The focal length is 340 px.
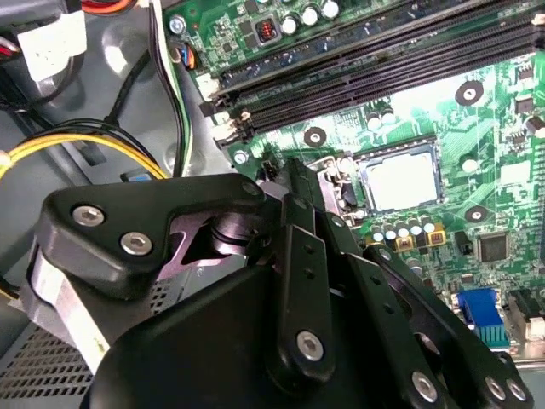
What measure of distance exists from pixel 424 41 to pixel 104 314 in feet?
0.52

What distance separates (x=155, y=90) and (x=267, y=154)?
72mm

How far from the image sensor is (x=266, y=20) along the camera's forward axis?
14.2 cm

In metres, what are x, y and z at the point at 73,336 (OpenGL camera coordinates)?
(-0.044, -0.030, -0.074)

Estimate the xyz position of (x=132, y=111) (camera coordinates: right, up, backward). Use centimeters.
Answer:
(-8.1, 5.3, -19.6)

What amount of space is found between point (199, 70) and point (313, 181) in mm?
79

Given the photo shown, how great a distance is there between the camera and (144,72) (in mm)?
181

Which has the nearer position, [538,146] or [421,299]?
[421,299]

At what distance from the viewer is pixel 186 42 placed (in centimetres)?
14.8

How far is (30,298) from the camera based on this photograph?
8.3cm

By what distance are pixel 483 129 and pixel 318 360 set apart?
0.508ft

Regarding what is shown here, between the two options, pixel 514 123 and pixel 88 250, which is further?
pixel 514 123

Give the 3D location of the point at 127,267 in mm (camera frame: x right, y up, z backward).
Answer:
(-29, -13, -68)

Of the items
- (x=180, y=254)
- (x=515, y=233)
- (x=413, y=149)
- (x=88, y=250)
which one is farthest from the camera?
(x=515, y=233)

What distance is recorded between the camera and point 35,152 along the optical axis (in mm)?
199

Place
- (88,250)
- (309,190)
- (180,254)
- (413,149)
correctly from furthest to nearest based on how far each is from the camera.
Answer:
(413,149) > (309,190) > (180,254) > (88,250)

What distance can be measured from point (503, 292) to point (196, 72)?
24.2cm

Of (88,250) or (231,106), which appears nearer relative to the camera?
(88,250)

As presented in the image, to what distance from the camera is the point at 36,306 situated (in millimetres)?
82

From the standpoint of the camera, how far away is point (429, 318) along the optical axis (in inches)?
4.06

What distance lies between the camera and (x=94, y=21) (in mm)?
166

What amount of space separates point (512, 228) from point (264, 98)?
0.536 feet

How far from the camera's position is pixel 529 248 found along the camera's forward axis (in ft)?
0.67
